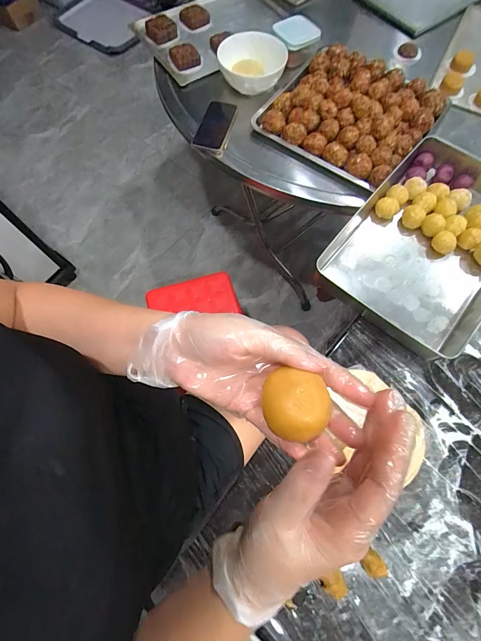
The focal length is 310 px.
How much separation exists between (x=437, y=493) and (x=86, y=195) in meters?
1.99

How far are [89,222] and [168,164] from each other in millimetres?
543

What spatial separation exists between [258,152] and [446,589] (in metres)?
0.93

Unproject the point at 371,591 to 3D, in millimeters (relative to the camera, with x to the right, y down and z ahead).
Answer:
(190, 394, 454)

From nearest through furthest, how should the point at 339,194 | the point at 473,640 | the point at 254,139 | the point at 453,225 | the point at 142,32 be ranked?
the point at 473,640 → the point at 453,225 → the point at 339,194 → the point at 254,139 → the point at 142,32

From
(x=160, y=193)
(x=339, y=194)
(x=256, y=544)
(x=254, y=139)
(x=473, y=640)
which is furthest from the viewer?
(x=160, y=193)

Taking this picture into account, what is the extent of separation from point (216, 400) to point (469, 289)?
24.84 inches

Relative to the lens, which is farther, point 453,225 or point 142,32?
point 142,32

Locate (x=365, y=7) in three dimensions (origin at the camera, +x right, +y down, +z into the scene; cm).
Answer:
(43.4, -108.4, 108.0)

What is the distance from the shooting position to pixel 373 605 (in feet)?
1.48

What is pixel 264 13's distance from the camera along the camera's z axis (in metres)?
1.02

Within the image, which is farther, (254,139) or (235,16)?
(235,16)

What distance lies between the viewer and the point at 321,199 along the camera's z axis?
735mm

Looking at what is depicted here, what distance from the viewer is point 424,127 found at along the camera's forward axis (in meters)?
0.76

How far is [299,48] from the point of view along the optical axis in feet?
2.81

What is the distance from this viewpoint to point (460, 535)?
0.48 meters

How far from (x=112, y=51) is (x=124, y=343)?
2772 millimetres

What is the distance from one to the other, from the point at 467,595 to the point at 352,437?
1.536 ft

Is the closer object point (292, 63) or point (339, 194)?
point (339, 194)

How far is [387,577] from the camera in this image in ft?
1.51

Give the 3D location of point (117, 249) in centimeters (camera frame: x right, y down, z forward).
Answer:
(-64.4, -37.6, 164.0)

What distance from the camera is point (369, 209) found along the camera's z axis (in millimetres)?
675

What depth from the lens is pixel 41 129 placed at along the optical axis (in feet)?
6.67
